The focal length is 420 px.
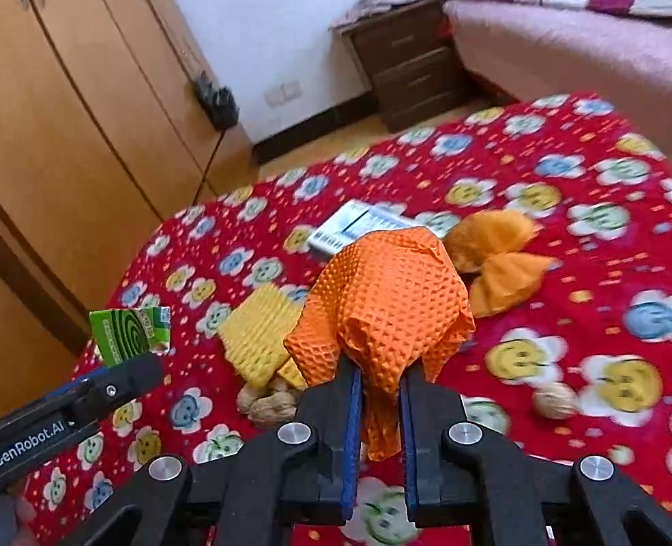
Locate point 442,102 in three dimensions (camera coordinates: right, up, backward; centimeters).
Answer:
(44.7, 72.9, -166.4)

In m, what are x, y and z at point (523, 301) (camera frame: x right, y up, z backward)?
(0.101, -0.017, -0.214)

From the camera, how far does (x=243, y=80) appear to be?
1841 mm

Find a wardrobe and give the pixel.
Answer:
(18, 47)

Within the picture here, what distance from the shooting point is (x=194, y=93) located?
1.459m

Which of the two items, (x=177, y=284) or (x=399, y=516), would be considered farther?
(x=177, y=284)

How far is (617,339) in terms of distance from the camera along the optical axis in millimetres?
168

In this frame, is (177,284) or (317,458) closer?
(317,458)

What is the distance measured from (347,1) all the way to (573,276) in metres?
1.918

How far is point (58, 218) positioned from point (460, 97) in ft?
5.249

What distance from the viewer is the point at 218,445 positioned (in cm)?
23.6

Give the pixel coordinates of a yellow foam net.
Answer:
(256, 341)

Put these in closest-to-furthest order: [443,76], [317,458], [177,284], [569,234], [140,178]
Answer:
[317,458] → [569,234] → [177,284] → [140,178] → [443,76]

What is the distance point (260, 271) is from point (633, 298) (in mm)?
277

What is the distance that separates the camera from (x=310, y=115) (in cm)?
198.6

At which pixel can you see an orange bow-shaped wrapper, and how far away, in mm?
(496, 259), 223 mm

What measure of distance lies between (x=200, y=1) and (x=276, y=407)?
6.502ft

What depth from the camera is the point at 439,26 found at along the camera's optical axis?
4.825ft

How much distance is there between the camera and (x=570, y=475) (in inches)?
2.43

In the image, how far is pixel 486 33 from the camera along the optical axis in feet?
3.838

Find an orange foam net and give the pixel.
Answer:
(385, 308)
